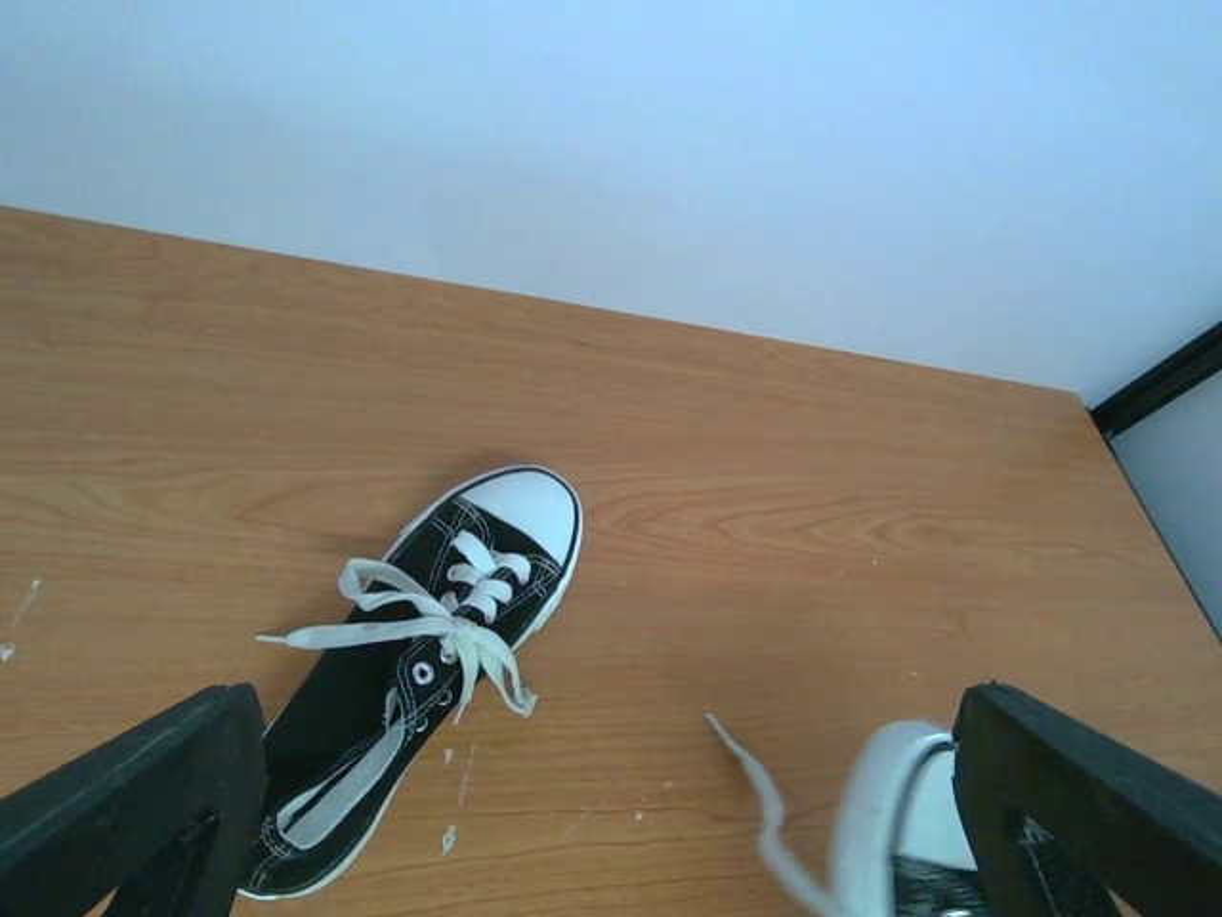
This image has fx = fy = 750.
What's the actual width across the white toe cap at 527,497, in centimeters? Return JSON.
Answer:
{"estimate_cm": 5.8}
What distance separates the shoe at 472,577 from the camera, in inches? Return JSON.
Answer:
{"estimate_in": 15.1}
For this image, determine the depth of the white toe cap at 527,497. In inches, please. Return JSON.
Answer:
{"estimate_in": 16.9}
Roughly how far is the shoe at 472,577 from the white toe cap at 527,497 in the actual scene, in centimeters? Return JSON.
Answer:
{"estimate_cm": 6.4}
